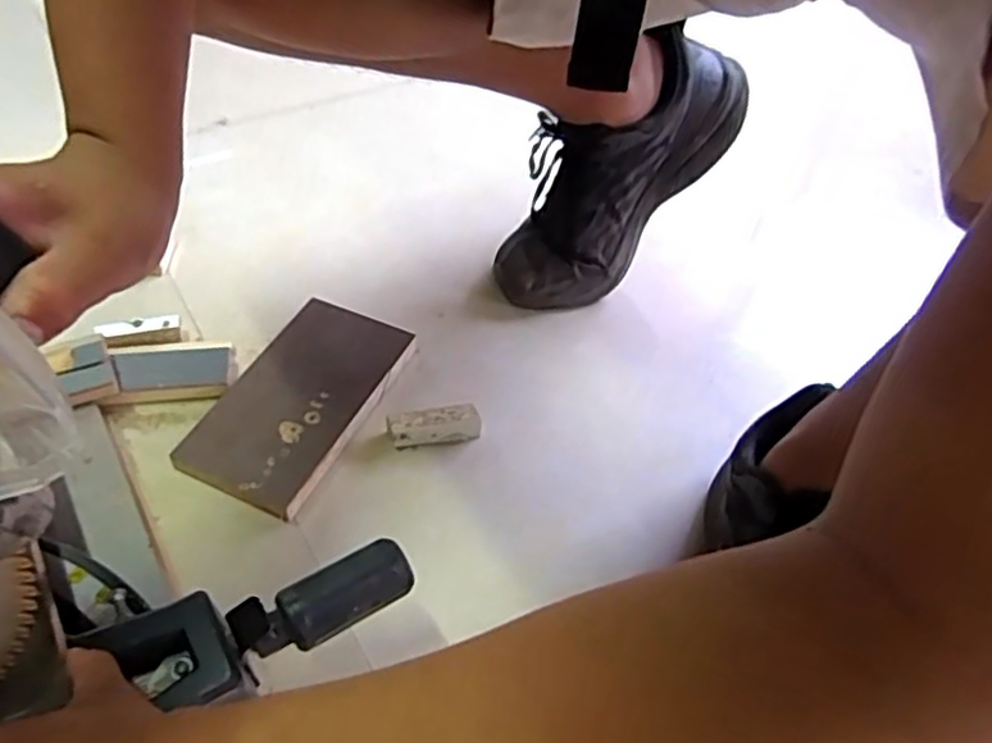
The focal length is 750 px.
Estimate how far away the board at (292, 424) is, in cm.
60.1
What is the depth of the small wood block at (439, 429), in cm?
58.9
